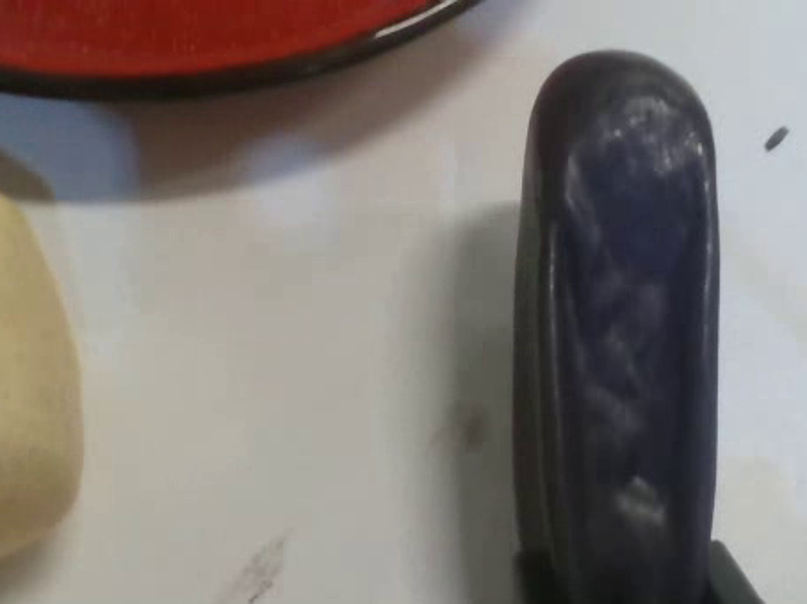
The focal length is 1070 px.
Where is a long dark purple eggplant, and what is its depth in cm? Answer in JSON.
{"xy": [617, 257], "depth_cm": 17.2}
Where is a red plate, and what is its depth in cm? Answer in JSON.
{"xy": [75, 48], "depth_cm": 23.0}
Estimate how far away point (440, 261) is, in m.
0.247
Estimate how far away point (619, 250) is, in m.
0.172
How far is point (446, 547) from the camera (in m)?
0.226
